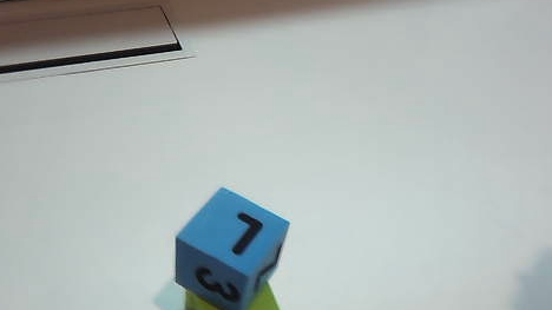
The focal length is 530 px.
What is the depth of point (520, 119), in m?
0.563
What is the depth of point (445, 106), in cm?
56.7
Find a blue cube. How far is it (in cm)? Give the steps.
Position in the image: (229, 248)
Edges: (199, 296), (255, 204)
Size in pixels = √((255 − 199)² + (296 − 204)²) = 108 px
True size ≈ 6.7 cm
Depth = focal length × true size / size in pixels = 530 × 6.7 / 108 = 32.9 cm
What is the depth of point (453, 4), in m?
0.705
